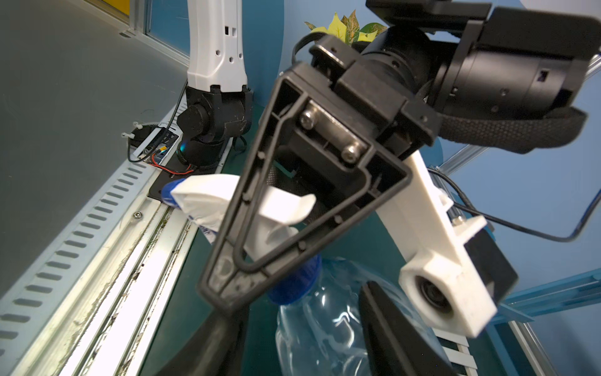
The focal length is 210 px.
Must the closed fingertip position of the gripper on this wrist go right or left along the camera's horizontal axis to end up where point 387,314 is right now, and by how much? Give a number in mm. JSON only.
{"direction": "right", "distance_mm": 30}

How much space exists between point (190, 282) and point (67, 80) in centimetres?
38.2

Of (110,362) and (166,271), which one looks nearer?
(110,362)

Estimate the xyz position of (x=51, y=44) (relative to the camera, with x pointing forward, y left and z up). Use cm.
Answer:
(37.7, 44.9, 22.3)

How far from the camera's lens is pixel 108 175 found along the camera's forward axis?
0.30m

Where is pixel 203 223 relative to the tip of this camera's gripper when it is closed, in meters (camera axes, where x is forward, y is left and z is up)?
(0.025, 0.056, 0.027)

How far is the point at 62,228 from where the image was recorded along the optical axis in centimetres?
23.8

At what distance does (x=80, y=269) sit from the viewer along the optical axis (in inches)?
8.93

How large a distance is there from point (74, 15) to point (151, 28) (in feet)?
0.51

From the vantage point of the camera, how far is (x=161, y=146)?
0.37m

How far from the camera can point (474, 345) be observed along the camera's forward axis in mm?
481

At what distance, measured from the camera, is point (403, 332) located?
0.07 metres

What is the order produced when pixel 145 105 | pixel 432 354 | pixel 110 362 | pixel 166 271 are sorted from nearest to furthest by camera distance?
pixel 432 354 → pixel 110 362 → pixel 166 271 → pixel 145 105

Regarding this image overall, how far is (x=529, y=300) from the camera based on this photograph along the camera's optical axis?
352 millimetres

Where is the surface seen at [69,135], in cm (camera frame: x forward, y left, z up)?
(30.2, 33.4, 5.7)

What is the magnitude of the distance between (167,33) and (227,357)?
74.7cm

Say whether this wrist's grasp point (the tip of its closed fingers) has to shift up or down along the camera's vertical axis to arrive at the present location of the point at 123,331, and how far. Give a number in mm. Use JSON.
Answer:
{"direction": "down", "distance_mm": 96}

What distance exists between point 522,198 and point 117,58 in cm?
109.7

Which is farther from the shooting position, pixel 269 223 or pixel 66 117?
pixel 66 117

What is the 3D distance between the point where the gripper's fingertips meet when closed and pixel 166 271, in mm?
251

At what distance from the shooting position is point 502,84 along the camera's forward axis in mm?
137

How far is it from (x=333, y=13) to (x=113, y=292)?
65.9cm

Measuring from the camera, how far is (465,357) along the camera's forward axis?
441 millimetres

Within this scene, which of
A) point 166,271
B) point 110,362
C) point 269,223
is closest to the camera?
point 269,223

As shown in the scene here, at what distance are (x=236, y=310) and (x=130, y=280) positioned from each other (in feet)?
0.85

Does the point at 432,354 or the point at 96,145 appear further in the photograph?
the point at 96,145

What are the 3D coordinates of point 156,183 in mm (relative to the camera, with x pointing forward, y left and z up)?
(325, 223, -7)
